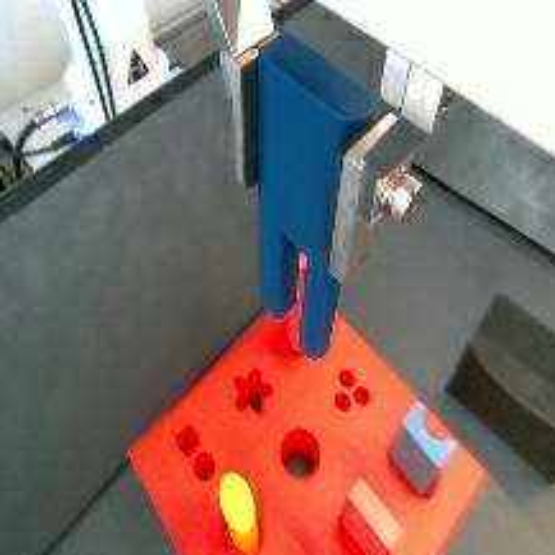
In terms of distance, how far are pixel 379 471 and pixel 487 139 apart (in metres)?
0.407

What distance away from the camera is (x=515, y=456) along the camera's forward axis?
40.6cm

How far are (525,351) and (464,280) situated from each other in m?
0.100

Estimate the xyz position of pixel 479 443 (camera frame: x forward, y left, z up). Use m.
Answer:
(0.413, -0.211, -0.131)

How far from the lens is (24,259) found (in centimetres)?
35.9

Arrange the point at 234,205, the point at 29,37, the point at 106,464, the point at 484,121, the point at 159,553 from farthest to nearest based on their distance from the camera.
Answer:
the point at 29,37
the point at 484,121
the point at 234,205
the point at 106,464
the point at 159,553

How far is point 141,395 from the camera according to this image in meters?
0.414

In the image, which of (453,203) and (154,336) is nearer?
(154,336)

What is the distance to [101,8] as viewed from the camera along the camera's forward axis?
49.7 centimetres

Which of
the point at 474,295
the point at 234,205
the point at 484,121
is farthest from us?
the point at 484,121

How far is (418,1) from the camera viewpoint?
7.7 centimetres

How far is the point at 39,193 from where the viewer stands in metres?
0.371

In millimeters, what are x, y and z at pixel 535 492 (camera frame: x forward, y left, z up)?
(389, -255, -159)

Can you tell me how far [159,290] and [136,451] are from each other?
0.414 ft

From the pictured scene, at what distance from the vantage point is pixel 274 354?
1.352 ft

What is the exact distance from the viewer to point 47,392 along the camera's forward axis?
1.205 feet

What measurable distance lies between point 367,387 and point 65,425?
0.955 ft

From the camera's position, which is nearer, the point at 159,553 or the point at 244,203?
the point at 159,553

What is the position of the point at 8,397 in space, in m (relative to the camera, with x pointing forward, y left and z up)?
(0.350, 0.239, -0.080)

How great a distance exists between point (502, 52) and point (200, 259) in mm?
403

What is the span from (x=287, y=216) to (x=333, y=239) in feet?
0.076

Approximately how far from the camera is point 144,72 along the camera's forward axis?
566mm

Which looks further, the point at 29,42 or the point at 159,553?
the point at 29,42
